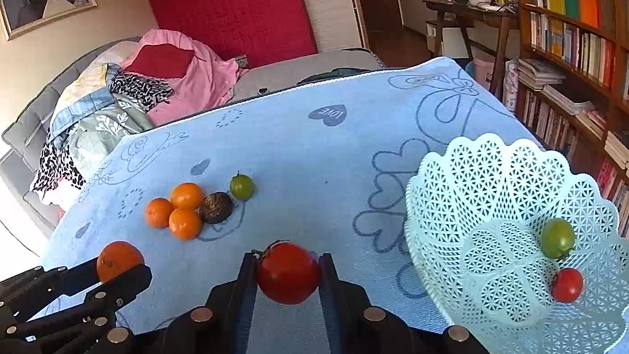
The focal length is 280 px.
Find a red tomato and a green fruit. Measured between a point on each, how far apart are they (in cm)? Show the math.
Red tomato: pixel (289, 275), depth ≈ 10.8 cm
Green fruit: pixel (241, 184), depth ≈ 32.3 cm
Difference across the image ≈ 6.7 cm
Depth difference = 32.3 − 10.8 = 21.5 cm
Distance = √(difference across the image² + depth difference²) = √(6.7² + 21.5²) = 22.5 cm
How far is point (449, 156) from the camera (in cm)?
20.8
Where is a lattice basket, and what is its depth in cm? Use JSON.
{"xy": [481, 203], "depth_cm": 21.0}
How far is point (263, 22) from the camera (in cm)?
268.2
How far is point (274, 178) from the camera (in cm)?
34.9
